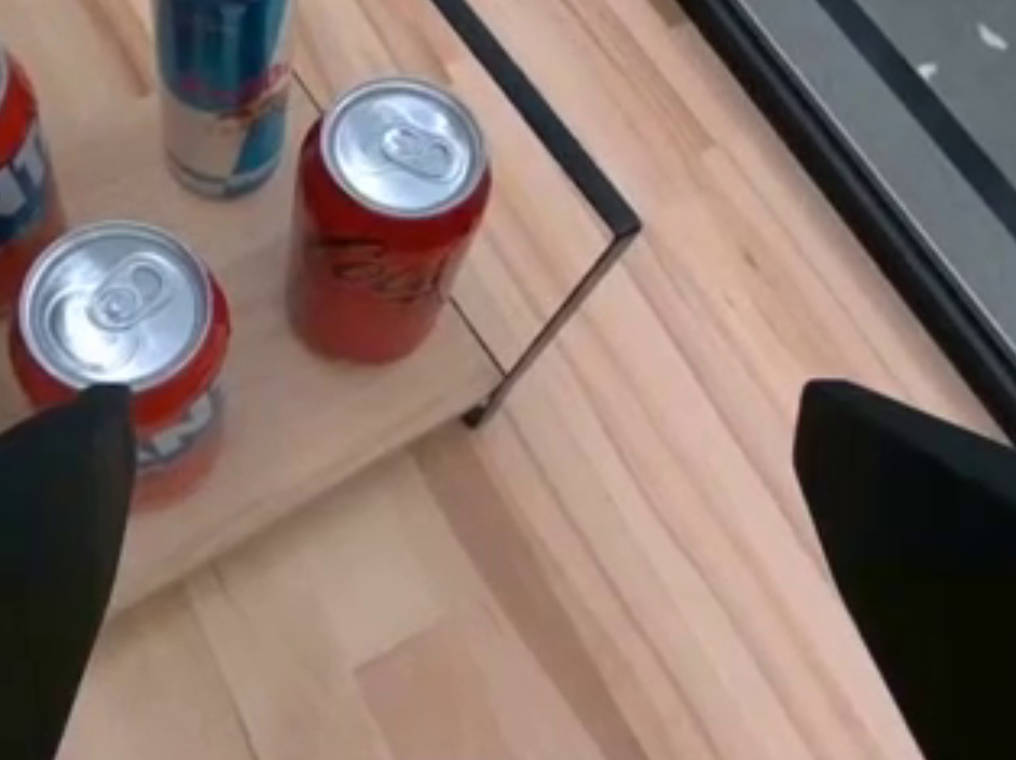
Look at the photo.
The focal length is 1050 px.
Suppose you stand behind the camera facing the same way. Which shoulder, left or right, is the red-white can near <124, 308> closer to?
left

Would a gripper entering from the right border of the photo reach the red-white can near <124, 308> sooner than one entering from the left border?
no

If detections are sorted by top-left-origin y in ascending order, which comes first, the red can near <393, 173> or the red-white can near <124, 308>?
the red can

